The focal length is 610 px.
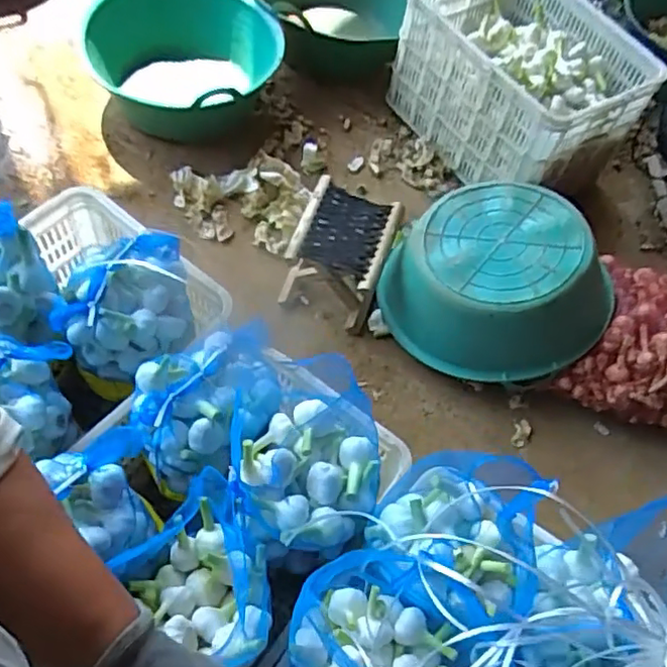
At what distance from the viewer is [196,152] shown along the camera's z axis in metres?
1.763

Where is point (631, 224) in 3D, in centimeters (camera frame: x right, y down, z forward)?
(82.3, -27.6, 184.0)

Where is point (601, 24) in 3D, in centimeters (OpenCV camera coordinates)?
(66.9, -74.6, 176.7)

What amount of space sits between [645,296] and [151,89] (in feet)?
4.802

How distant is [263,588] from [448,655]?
0.269m

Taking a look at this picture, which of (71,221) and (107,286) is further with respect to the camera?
(71,221)

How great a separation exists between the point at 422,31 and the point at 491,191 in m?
0.560

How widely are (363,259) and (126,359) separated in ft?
2.051

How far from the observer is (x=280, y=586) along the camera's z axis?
110.3 centimetres

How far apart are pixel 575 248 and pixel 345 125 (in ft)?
2.672

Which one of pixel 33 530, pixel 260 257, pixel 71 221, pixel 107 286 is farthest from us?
pixel 260 257

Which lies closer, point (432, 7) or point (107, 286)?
point (107, 286)

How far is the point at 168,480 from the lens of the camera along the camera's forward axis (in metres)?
0.962

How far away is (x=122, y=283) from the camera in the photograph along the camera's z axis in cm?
99.8

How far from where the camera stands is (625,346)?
1.419 m

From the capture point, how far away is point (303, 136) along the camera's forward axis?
1831 millimetres

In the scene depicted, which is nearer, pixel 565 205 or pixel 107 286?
pixel 107 286

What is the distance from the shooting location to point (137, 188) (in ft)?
5.472

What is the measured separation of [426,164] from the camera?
5.954 feet

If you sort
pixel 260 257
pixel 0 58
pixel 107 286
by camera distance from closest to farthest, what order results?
pixel 107 286 < pixel 260 257 < pixel 0 58

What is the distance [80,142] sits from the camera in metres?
1.681

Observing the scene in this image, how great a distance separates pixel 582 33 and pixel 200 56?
101.1 centimetres

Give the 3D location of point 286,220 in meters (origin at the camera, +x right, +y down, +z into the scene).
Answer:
(-0.128, -0.267, 1.638)
